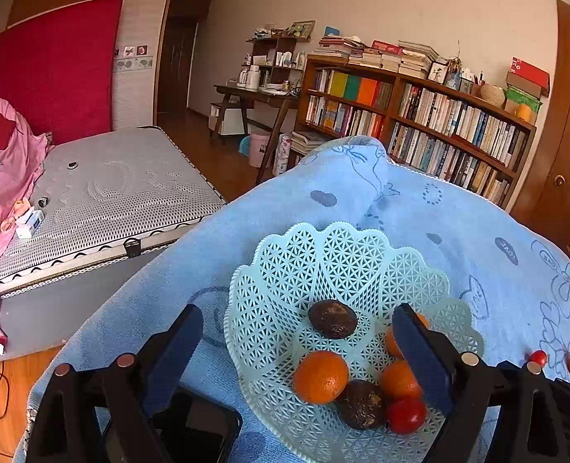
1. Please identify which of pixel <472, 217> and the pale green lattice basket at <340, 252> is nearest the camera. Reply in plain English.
The pale green lattice basket at <340, 252>, by the look of it.
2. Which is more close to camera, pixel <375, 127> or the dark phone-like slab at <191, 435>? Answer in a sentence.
The dark phone-like slab at <191, 435> is closer.
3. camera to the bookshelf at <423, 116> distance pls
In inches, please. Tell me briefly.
46.7 in.
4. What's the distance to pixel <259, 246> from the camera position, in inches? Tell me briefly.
Somewhere near 7.3 in.
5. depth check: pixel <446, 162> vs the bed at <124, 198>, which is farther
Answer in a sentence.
Pixel <446, 162> is the more distant one.
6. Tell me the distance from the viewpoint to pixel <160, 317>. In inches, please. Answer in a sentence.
It's about 6.0 in away.
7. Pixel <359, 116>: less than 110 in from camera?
Yes.
